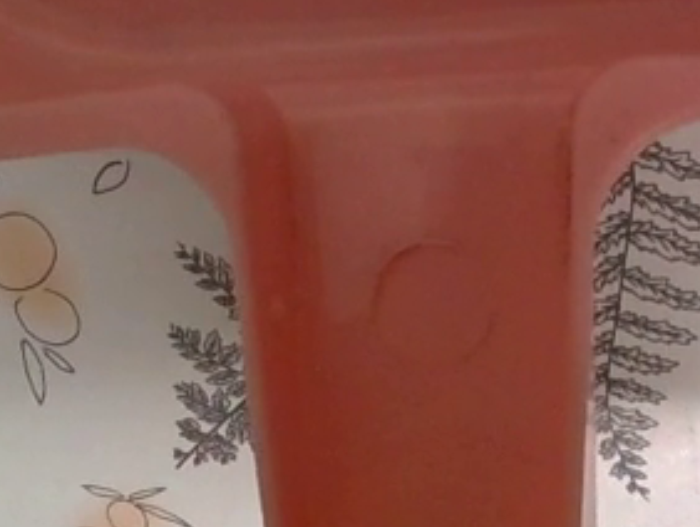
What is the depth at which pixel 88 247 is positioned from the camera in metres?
0.134

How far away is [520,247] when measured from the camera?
67 mm

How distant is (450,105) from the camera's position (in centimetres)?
6.6

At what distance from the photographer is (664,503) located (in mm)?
122

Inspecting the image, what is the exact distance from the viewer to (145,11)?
105 mm

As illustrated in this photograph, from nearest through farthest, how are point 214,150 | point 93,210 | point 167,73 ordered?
point 214,150 < point 167,73 < point 93,210

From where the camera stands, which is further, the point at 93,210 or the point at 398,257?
the point at 93,210

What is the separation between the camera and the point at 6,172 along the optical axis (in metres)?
0.134

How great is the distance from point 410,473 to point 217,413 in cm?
7.0

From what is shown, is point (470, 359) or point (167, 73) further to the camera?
point (167, 73)

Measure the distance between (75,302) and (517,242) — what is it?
0.284ft

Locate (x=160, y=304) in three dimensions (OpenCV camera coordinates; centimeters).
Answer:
(-2.6, 0.6, 13.4)

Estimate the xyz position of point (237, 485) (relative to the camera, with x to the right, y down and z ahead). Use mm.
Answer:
(-16, 32, 141)

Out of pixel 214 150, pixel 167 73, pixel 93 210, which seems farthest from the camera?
pixel 93 210

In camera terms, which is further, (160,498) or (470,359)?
(160,498)

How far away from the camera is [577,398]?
0.069m

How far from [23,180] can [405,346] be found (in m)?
0.081

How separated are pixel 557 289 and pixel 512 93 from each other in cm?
1.4

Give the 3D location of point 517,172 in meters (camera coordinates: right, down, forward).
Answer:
(0.011, -0.006, 0.066)

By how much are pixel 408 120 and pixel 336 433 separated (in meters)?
0.023

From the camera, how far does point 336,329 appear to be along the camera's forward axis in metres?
0.070

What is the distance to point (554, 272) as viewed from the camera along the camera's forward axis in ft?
0.219
